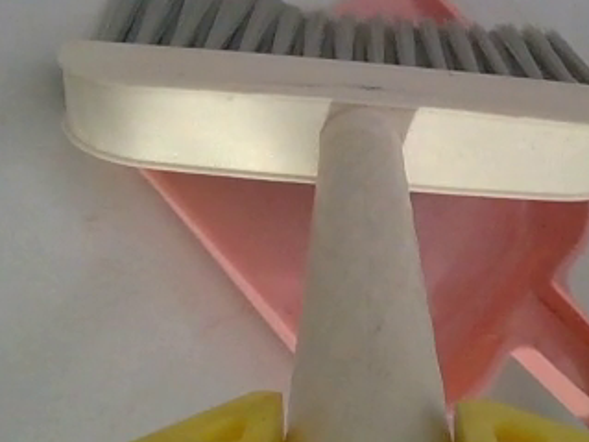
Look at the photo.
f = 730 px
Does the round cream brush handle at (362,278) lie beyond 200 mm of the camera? no
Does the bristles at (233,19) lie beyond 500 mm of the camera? no
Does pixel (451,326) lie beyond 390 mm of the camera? no
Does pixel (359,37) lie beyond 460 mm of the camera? no
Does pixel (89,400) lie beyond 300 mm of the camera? no
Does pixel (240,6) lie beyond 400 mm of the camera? no
